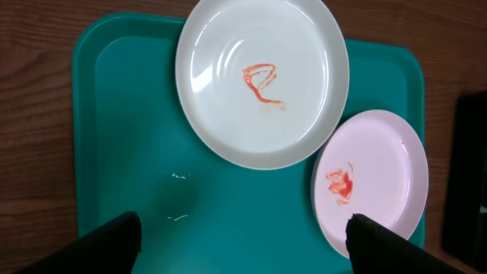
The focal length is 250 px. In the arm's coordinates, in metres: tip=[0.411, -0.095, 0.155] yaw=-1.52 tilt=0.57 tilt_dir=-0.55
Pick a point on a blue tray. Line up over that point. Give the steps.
Blue tray: at (122, 114)
Where the gripper would land: (187, 171)
Error right in the picture ≈ -0.059 m
Error up in the picture ≈ 0.054 m
Picture right, in the arm's axes = (cos(yaw), sin(yaw)) = (cos(-1.52), sin(-1.52)) = (0.051, -0.999)
Picture up, in the arm's axes = (-sin(yaw), cos(yaw)) = (0.999, 0.051)
Move = error right × picture right + error up × picture up = -0.059 × (0.051, -0.999) + 0.054 × (0.999, 0.051) = (0.051, 0.062) m
Goal = tip + move = (0.411, -0.095) + (0.051, 0.062) = (0.462, -0.033) m
Length of the move = √(0.051² + 0.062²) = 0.080 m
Already lined up (within 0.02 m)? 0.080 ≥ 0.02, so no
